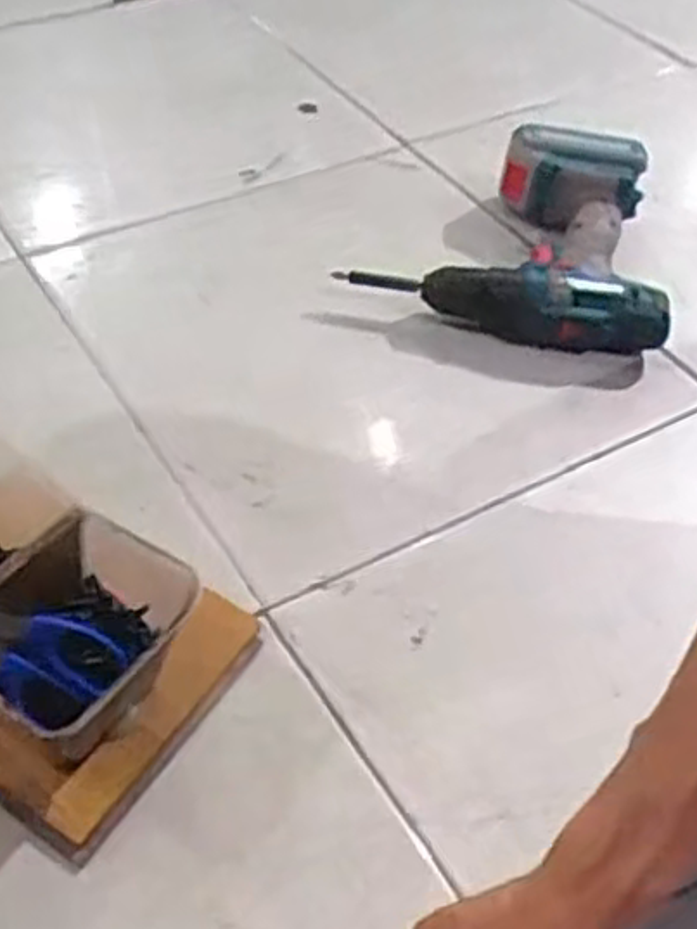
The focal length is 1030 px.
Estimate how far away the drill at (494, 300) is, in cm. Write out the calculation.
Opposite edges: (331, 274), (671, 323)
True size ≈ 28.4 cm
Apparent size = sqrt((671 - 331)^2 + (323 - 274)^2) = 344 px
Depth = focal length * true size / apparent size = 1030 * 28.4 / 344 = 85.0 cm
